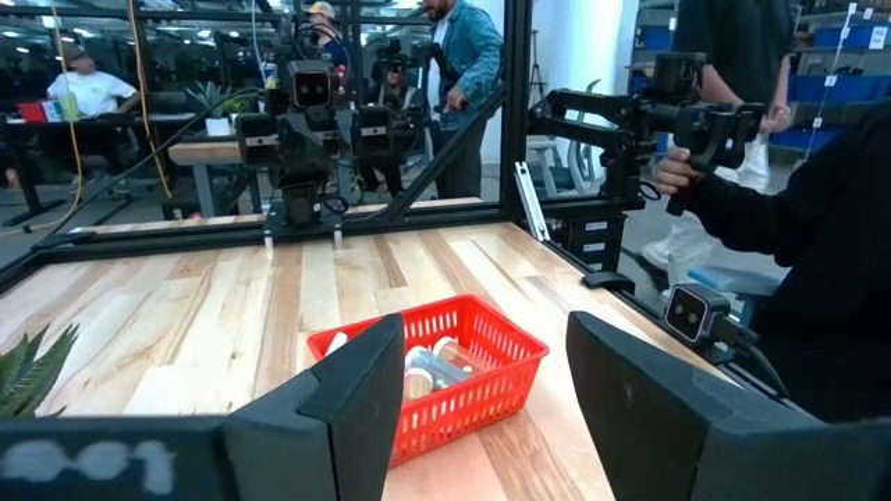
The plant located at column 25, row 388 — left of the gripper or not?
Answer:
yes
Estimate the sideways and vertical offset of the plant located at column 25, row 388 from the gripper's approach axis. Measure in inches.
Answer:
11.9 inches left, 5.3 inches down
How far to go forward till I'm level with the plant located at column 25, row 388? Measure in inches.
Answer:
approximately 6.3 inches
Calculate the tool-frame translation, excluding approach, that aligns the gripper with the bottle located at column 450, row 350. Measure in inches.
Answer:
0.4 inches left, 6.2 inches down
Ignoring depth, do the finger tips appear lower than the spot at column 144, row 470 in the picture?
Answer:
no
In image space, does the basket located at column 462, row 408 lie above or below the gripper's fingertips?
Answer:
below
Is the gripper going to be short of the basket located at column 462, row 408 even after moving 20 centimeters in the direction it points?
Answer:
no
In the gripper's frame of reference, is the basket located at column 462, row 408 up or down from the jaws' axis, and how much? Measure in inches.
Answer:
5.9 inches down
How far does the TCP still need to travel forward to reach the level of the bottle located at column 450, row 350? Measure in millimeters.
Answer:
approximately 248 millimeters
